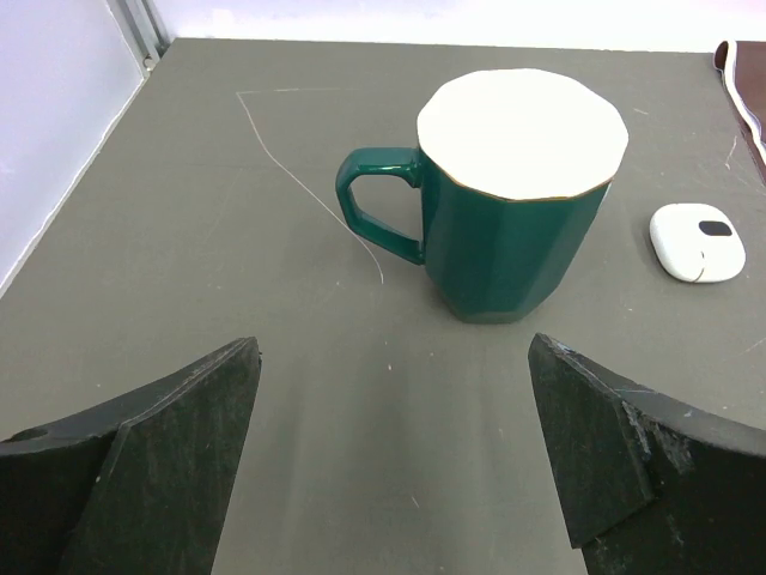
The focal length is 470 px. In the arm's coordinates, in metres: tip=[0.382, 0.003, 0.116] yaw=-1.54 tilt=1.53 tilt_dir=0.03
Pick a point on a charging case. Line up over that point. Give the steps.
Charging case: at (697, 242)
Where the gripper would land: (396, 451)
Error right in the picture ≈ 0.174 m
Error up in the picture ≈ 0.110 m
Picture right, in the arm's axes = (cos(yaw), sin(yaw)) = (cos(-1.54), sin(-1.54)) = (0.031, -1.000)
Picture up, in the arm's axes = (-sin(yaw), cos(yaw)) = (1.000, 0.031)
Move = error right × picture right + error up × picture up = 0.174 × (0.031, -1.000) + 0.110 × (1.000, 0.031) = (0.115, -0.171) m
New position = tip + move = (0.382, 0.003) + (0.115, -0.171) = (0.497, -0.168) m
Distance to move = √(0.115² + (-0.171)²) = 0.206 m
Already lined up (within 0.02 m)? 0.206 ≥ 0.02, so no
